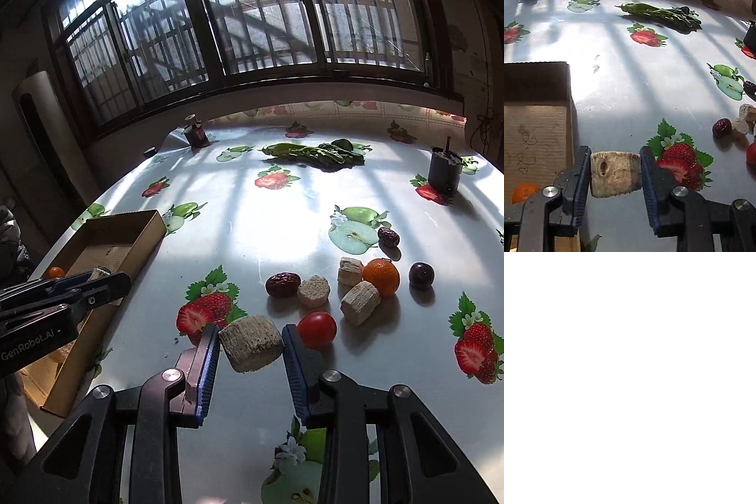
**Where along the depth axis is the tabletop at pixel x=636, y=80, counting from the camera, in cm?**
28.9 centimetres or so.

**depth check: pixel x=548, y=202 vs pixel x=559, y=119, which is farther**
Pixel x=559, y=119, by depth.

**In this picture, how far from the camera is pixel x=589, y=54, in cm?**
It's roughly 30.8 centimetres from the lens.

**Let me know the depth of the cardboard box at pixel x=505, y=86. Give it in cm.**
Estimated at 23.4 centimetres.

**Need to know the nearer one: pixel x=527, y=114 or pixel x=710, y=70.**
It's pixel x=527, y=114.

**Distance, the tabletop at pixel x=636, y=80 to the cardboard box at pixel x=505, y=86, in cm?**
Best guess: 18.3 centimetres.

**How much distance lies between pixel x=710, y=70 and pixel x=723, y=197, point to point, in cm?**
Approximately 21.9 centimetres.

